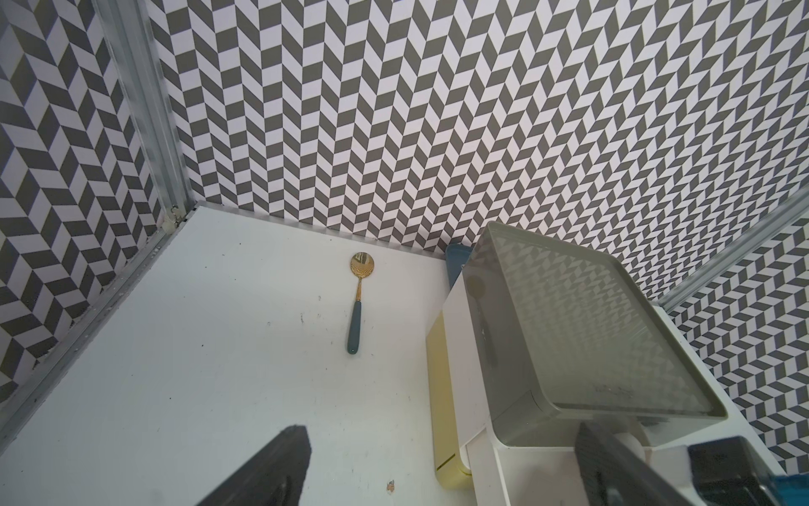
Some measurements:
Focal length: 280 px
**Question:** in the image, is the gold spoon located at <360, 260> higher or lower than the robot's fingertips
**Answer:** Higher

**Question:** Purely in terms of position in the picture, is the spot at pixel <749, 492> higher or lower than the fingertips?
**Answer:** Lower

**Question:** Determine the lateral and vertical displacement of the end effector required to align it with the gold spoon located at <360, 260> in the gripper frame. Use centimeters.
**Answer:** Left: 12.0 cm; down: 12.5 cm

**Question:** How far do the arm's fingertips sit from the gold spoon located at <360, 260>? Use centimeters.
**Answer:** About 42.7 cm

